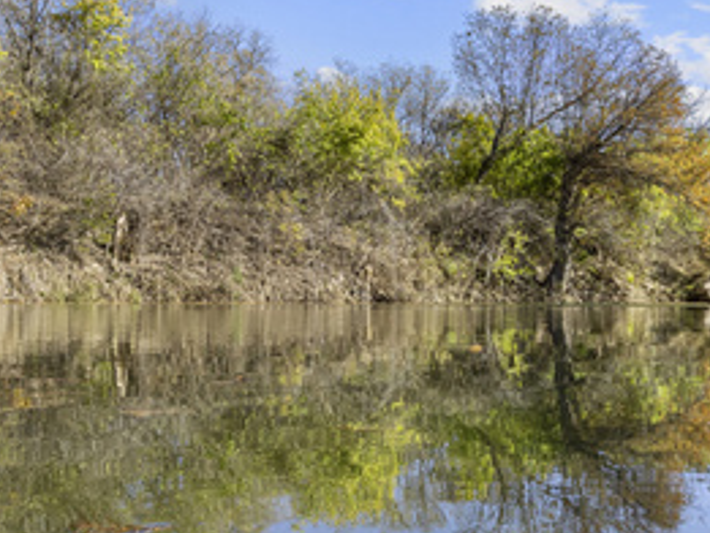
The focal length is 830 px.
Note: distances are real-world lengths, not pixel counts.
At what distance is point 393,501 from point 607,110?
2642cm

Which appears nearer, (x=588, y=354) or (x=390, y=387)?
(x=390, y=387)

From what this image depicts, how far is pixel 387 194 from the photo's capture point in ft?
82.8

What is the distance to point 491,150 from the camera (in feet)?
94.8

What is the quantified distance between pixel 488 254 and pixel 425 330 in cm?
1380

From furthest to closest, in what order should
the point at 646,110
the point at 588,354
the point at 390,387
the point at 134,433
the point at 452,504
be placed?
1. the point at 646,110
2. the point at 588,354
3. the point at 390,387
4. the point at 134,433
5. the point at 452,504

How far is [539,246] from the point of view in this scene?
93.2 feet

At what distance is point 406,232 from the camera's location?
25.0 meters

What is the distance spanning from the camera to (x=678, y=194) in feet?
90.4

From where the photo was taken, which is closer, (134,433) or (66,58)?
(134,433)

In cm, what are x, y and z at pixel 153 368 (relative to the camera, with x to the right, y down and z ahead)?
(-162, 86, 721)

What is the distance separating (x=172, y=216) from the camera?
21238 mm

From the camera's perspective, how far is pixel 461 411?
5067 millimetres

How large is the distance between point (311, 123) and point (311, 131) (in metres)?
0.24

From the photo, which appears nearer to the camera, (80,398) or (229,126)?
(80,398)

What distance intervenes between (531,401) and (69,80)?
68.6 feet

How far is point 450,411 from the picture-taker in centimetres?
505

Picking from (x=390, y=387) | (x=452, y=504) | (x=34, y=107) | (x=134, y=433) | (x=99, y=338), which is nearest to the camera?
(x=452, y=504)

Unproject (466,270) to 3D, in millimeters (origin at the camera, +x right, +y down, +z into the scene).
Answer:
(3653, 140, 26461)

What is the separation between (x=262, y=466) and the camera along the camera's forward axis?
363 cm

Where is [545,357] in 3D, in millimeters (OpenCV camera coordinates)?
(2023, 960, 8553)

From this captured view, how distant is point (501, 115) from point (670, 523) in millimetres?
27102

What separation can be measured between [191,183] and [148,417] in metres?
17.5
